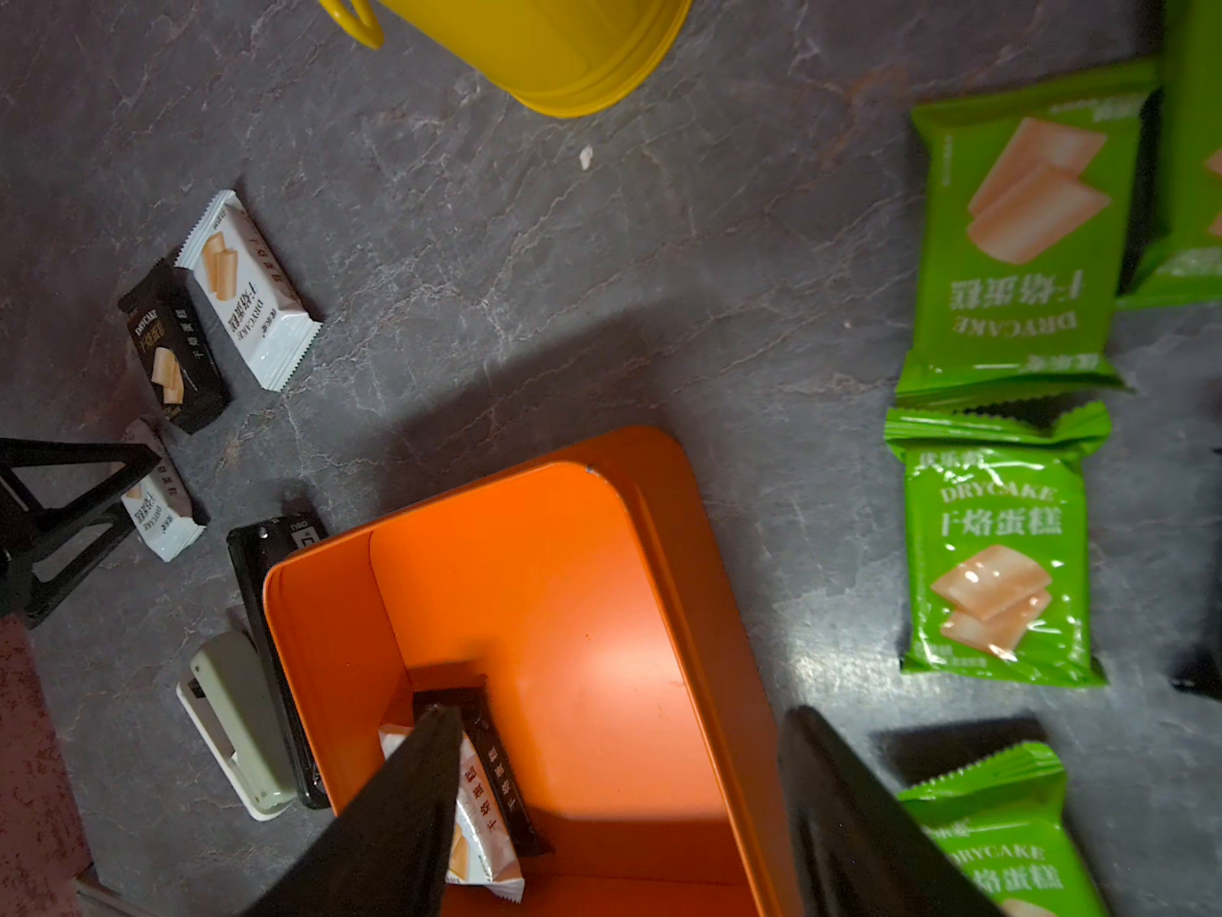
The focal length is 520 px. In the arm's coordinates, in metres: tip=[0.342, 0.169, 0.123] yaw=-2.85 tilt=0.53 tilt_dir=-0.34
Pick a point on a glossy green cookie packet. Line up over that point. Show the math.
Glossy green cookie packet: pixel (986, 810)
Going straight down, the gripper lands at: (743, 547)
Error right in the picture ≈ 0.080 m
Error up in the picture ≈ -0.066 m
Picture right, in the arm's axes = (cos(yaw), sin(yaw)) = (cos(-2.85), sin(-2.85)) = (-0.958, -0.287)
Picture up, in the arm's axes = (-sin(yaw), cos(yaw)) = (0.287, -0.958)
Move = error right × picture right + error up × picture up = 0.080 × (-0.958, -0.287) + (-0.066) × (0.287, -0.958) = (-0.096, 0.040) m
Goal = tip + move = (0.342, 0.169) + (-0.096, 0.040) = (0.246, 0.209) m
Distance to move = √((-0.096)² + 0.040²) = 0.104 m
Lined up to begin with (within 0.02 m)? 0.104 ≥ 0.02, so no
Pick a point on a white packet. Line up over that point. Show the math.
White packet: pixel (161, 510)
Going straight down, the gripper lands at: (743, 547)
Error right in the picture ≈ -0.363 m
Error up in the picture ≈ -0.025 m, after correcting for the viewing angle (in raw pixels, the point is above the landing spot)
Picture right, in the arm's axes = (cos(yaw), sin(yaw)) = (cos(-2.85), sin(-2.85)) = (-0.958, -0.287)
Picture up, in the arm's axes = (-sin(yaw), cos(yaw)) = (0.287, -0.958)
Move = error right × picture right + error up × picture up = -0.363 × (-0.958, -0.287) + (-0.025) × (0.287, -0.958) = (0.341, 0.128) m
Goal = tip + move = (0.342, 0.169) + (0.341, 0.128) = (0.683, 0.297) m
Distance to move = √(0.341² + 0.128²) = 0.364 m
Lined up to begin with (within 0.02 m)? 0.364 ≥ 0.02, so no
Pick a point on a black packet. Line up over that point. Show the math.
Black packet: pixel (166, 329)
Going straight down, the gripper lands at: (743, 547)
Error right in the picture ≈ -0.326 m
Error up in the picture ≈ 0.080 m
Picture right, in the arm's axes = (cos(yaw), sin(yaw)) = (cos(-2.85), sin(-2.85)) = (-0.958, -0.287)
Picture up, in the arm's axes = (-sin(yaw), cos(yaw)) = (0.287, -0.958)
Move = error right × picture right + error up × picture up = -0.326 × (-0.958, -0.287) + 0.080 × (0.287, -0.958) = (0.335, 0.017) m
Goal = tip + move = (0.342, 0.169) + (0.335, 0.017) = (0.677, 0.186) m
Distance to move = √(0.335² + 0.017²) = 0.335 m
Lined up to begin with (within 0.02 m)? 0.335 ≥ 0.02, so no
